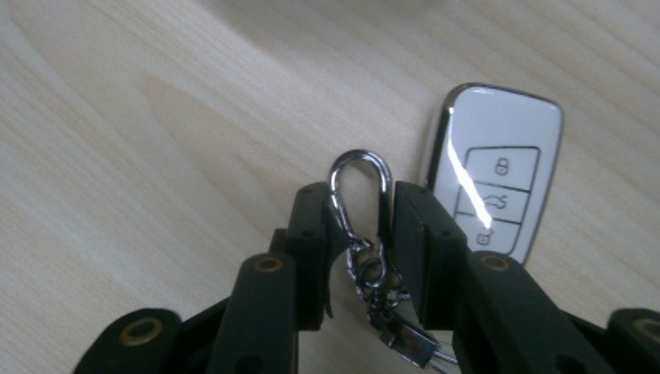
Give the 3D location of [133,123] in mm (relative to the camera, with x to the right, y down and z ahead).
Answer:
(-74, -24, 126)

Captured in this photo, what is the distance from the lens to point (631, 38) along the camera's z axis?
5.06 inches

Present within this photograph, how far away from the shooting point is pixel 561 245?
5.01 inches

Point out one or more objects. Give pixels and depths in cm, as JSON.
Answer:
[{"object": "white car key fob", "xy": [500, 156], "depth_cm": 11.9}, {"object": "silver carabiner", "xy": [358, 165], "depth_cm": 12.7}, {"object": "wooden table", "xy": [157, 117], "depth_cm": 12.6}]

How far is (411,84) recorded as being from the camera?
12.7cm

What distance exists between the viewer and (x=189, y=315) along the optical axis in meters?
0.125

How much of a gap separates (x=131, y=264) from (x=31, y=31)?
95mm

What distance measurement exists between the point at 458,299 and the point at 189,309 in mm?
98

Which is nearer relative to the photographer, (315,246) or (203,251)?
(315,246)

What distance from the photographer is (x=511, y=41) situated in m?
0.128

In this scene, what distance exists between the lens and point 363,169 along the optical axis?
127mm

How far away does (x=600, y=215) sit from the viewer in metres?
0.128

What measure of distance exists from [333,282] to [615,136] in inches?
4.73

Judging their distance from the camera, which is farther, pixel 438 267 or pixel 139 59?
pixel 139 59

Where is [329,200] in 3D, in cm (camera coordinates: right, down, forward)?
(0.0, 0.4, 9.7)

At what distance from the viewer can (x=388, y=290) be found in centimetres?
10.1

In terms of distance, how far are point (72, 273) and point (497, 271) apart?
14.2 centimetres
